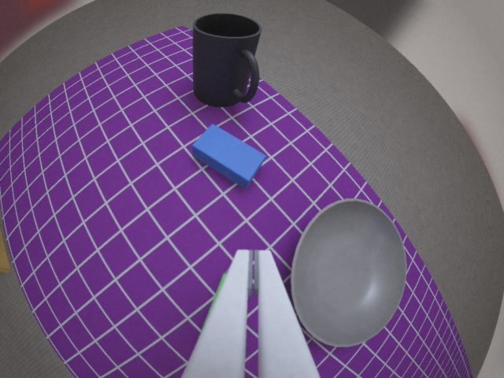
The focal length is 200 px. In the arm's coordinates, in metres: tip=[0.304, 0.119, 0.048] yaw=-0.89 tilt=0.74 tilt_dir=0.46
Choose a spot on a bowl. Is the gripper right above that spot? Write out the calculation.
Bowl: at (348, 272)
Going straight down, the gripper lands at: (233, 257)
Error right in the image ≈ 0.144 m
Error up in the image ≈ -0.023 m
Image right, in the arm's axes = (cos(yaw), sin(yaw)) = (cos(-0.89), sin(-0.89)) = (0.629, -0.777)
Image up, in the arm's axes = (-sin(yaw), cos(yaw)) = (0.777, 0.629)
Move = error right × image right + error up × image up = 0.144 × (0.629, -0.777) + (-0.023) × (0.777, 0.629) = (0.073, -0.126) m
Goal = tip + move = (0.304, 0.119) + (0.073, -0.126) = (0.377, -0.007) m
Length of the move = √(0.073² + (-0.126)²) = 0.146 m
Lined up (within 0.02 m)? 0.146 ≥ 0.02, so no
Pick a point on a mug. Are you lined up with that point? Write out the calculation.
Mug: at (225, 59)
Going straight down, the gripper lands at: (233, 257)
Error right in the image ≈ -0.032 m
Error up in the image ≈ 0.204 m
Image right, in the arm's axes = (cos(yaw), sin(yaw)) = (cos(-0.89), sin(-0.89)) = (0.629, -0.777)
Image up, in the arm's axes = (-sin(yaw), cos(yaw)) = (0.777, 0.629)
Move = error right × image right + error up × image up = -0.032 × (0.629, -0.777) + 0.204 × (0.777, 0.629) = (0.138, 0.153) m
Goal = tip + move = (0.304, 0.119) + (0.138, 0.153) = (0.442, 0.272) m
Length of the move = √(0.138² + 0.153²) = 0.206 m
Lined up (within 0.02 m)? 0.206 ≥ 0.02, so no
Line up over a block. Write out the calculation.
Block: at (227, 155)
Going straight down, the gripper lands at: (233, 257)
Error right in the image ≈ -0.014 m
Error up in the image ≈ 0.108 m
Image right, in the arm's axes = (cos(yaw), sin(yaw)) = (cos(-0.89), sin(-0.89)) = (0.629, -0.777)
Image up, in the arm's axes = (-sin(yaw), cos(yaw)) = (0.777, 0.629)
Move = error right × image right + error up × image up = -0.014 × (0.629, -0.777) + 0.108 × (0.777, 0.629) = (0.075, 0.079) m
Goal = tip + move = (0.304, 0.119) + (0.075, 0.079) = (0.379, 0.198) m
Length of the move = √(0.075² + 0.079²) = 0.109 m
Lined up to begin with (within 0.02 m)? 0.109 ≥ 0.02, so no
